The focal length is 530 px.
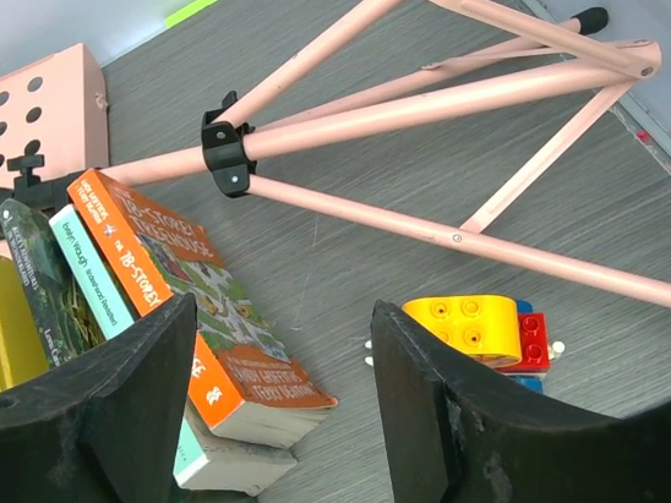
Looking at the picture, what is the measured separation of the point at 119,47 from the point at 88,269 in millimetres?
394

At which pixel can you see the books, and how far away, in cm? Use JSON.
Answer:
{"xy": [173, 262], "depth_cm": 32.5}

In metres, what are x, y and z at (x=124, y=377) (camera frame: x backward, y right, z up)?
(-0.086, -0.036, -0.021)

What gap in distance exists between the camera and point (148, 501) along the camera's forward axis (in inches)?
3.92

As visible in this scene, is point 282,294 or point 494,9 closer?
point 494,9

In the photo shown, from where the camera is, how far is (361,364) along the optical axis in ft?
1.250

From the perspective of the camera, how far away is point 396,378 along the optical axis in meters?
0.114

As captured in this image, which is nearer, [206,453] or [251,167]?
[206,453]

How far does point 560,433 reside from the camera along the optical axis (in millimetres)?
48

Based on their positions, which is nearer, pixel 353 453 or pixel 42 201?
pixel 353 453

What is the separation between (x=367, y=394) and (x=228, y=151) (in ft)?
0.637

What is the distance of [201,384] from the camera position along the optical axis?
0.261 m

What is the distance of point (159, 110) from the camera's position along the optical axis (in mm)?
526

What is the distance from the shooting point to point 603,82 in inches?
12.45

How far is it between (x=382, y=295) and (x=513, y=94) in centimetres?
16.2

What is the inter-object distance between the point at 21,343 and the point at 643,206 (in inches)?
16.30

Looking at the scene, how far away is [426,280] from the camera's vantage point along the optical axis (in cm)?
39.3

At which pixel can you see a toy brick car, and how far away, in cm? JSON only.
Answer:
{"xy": [479, 329], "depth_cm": 28.5}

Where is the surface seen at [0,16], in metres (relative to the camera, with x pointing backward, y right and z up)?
(-0.515, -0.346, 0.243)
